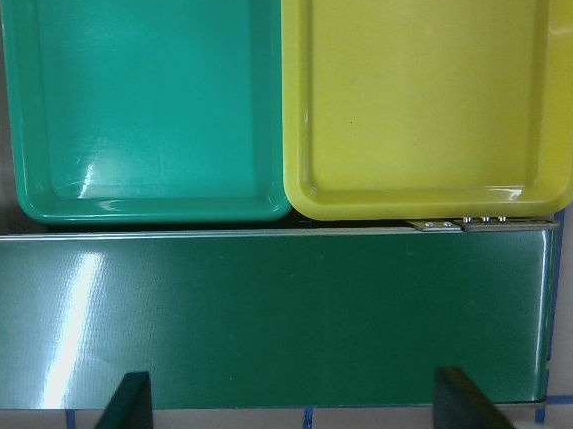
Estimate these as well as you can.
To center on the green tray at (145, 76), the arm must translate left.
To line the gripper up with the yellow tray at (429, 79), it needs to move 145 millimetres to the right.
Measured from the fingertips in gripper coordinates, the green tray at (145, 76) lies 113 millimetres to the left, 151 millimetres up and 282 millimetres forward.
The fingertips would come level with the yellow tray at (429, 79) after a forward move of 280 millimetres.
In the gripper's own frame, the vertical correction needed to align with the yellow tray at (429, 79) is 148 millimetres up.
